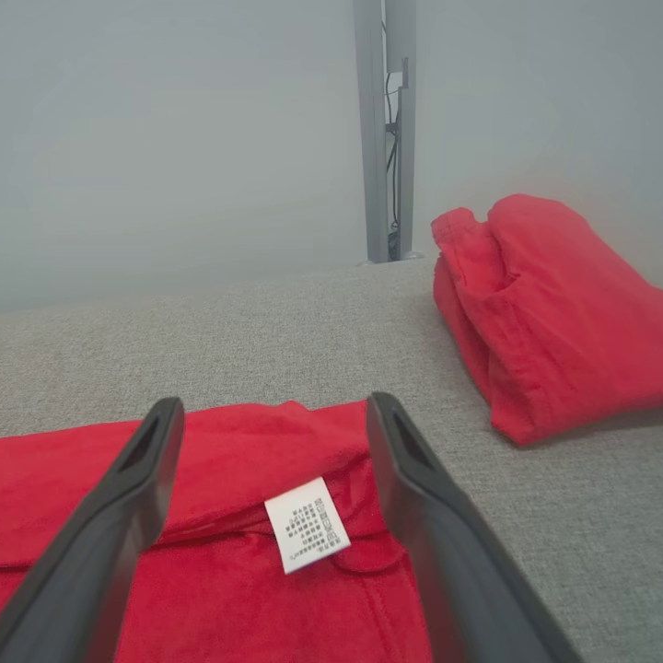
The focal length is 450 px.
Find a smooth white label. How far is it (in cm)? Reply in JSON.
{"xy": [303, 517], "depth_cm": 17.0}
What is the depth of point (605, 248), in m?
0.266
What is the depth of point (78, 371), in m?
0.340
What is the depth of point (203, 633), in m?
0.167
